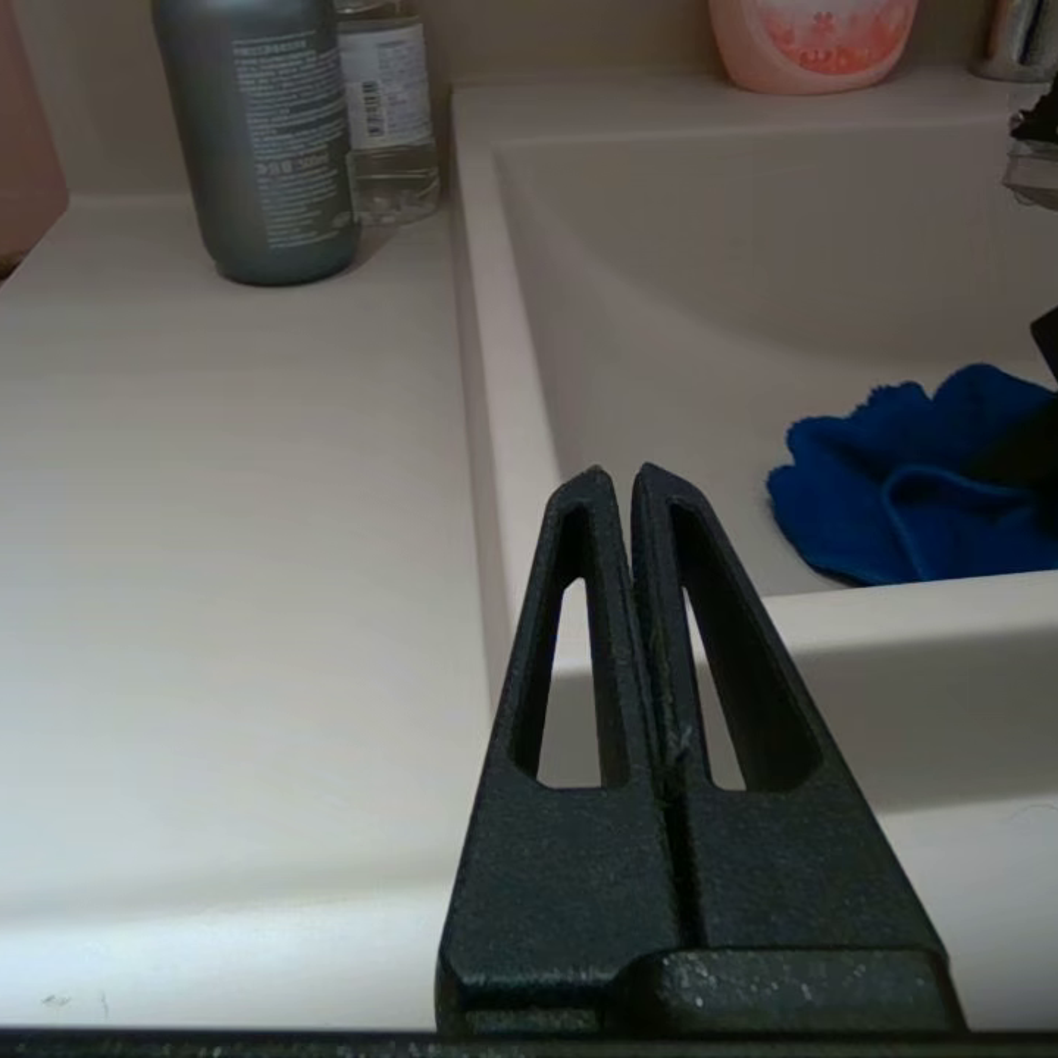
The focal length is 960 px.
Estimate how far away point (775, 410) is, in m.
0.450
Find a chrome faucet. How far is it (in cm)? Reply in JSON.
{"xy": [1036, 53], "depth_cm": 48.5}
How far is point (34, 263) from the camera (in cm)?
46.5
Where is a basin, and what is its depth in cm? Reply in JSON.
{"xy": [748, 254], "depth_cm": 46.2}
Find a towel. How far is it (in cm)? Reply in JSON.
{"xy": [885, 519], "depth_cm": 33.6}
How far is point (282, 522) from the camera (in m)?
0.306
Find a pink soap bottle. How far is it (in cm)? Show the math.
Position in the image: (801, 46)
Edge pixels: (720, 47), (902, 47)
Size in pixels = 902 - 720 = 182 px
Actual size: about 9.3 cm
Depth = focal length * actual size / size in pixels = 960 * 9.3 / 182 = 49.1 cm
